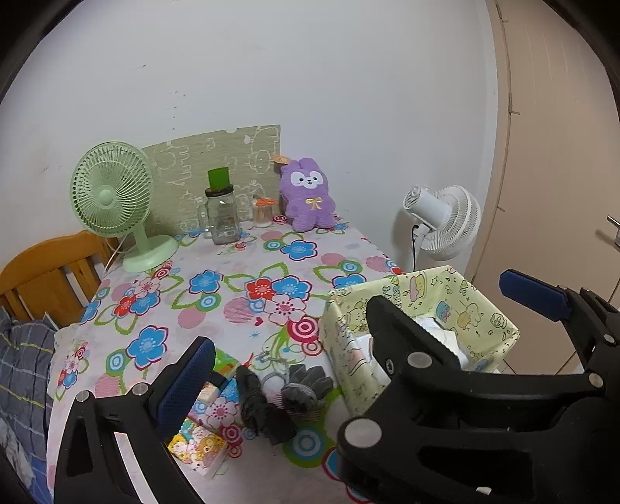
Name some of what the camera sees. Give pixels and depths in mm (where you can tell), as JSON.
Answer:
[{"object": "white floor fan", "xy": [445, 221], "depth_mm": 707}, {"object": "green lid", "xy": [219, 178], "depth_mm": 493}, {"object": "colourful packet", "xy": [197, 442], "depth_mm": 175}, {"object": "yellow cartoon-print fabric basket", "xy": [407, 294], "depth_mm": 297}, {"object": "small orange-lidded jar", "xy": [263, 213], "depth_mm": 624}, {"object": "green desk fan", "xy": [112, 194]}]

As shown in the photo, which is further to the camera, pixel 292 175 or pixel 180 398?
pixel 292 175

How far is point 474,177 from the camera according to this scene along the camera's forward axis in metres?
0.915

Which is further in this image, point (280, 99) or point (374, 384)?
point (280, 99)

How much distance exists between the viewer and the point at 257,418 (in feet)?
0.614

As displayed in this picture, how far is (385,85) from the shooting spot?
1.929 feet

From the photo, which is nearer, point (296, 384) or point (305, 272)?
point (296, 384)

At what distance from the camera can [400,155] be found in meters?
0.750

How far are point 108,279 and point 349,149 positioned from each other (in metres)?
0.796

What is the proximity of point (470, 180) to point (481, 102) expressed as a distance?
424mm

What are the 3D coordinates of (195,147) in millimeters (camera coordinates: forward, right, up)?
(532, -321, 337)

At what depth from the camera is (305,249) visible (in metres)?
0.541

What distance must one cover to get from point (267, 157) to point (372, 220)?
44.8cm

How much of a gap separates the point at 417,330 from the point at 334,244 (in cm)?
49.0

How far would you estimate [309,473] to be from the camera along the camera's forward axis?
0.175 meters

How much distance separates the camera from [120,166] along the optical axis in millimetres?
315

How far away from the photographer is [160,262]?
500 mm

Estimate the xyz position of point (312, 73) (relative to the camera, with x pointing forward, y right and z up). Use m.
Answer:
(0.514, 0.001, 0.571)
